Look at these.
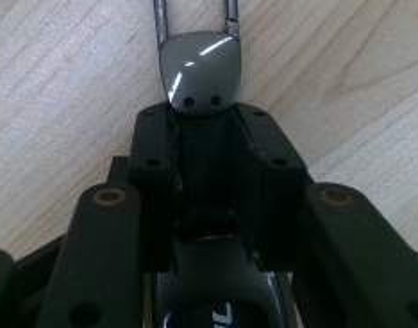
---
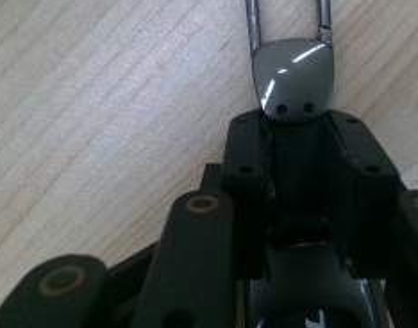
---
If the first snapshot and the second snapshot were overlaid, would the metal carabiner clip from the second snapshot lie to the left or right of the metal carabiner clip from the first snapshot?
right
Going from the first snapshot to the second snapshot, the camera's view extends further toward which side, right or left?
left
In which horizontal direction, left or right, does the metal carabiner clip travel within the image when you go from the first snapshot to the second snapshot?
right
